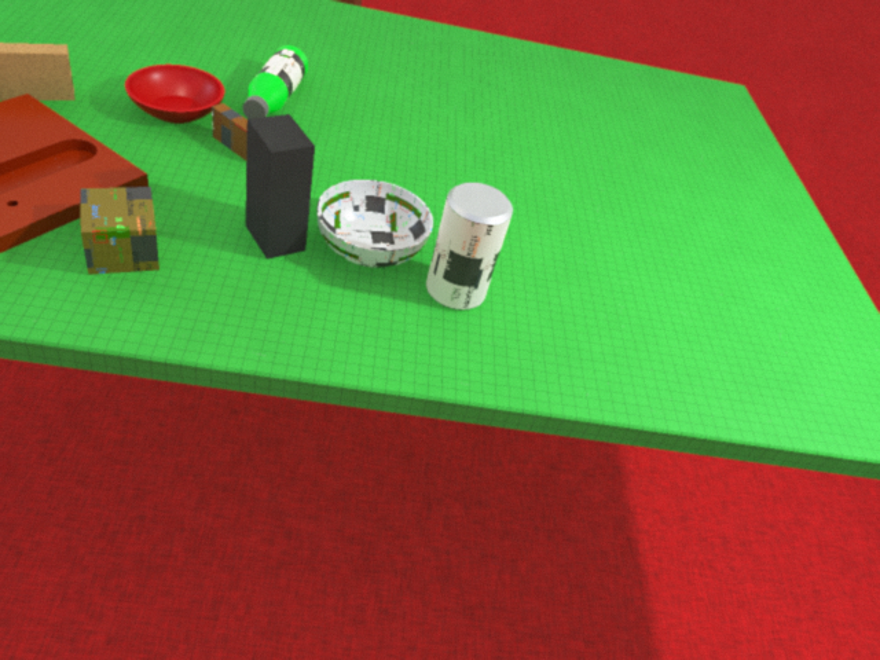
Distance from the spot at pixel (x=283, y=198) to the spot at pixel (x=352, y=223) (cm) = 12
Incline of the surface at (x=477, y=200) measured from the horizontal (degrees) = 0
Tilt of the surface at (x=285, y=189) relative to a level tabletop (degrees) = 90
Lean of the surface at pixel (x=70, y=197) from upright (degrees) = 89
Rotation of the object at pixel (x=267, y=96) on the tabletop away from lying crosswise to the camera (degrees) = 80
